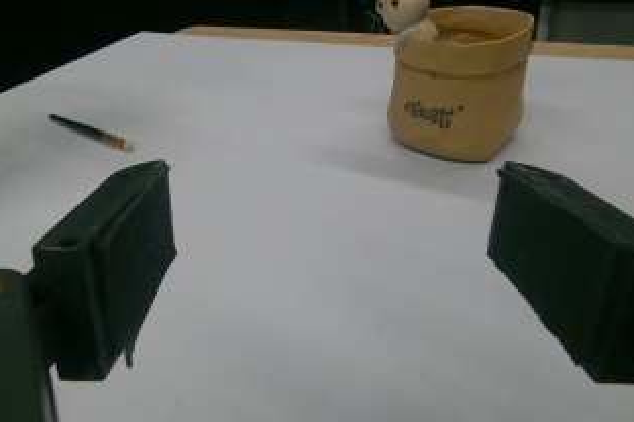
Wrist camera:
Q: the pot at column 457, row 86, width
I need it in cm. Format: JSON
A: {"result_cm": 7.4}
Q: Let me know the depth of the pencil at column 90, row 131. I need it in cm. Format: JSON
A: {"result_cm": 39.4}
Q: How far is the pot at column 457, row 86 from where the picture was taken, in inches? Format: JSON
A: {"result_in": 9.8}
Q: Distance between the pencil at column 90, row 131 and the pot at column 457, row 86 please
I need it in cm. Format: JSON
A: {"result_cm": 31.0}
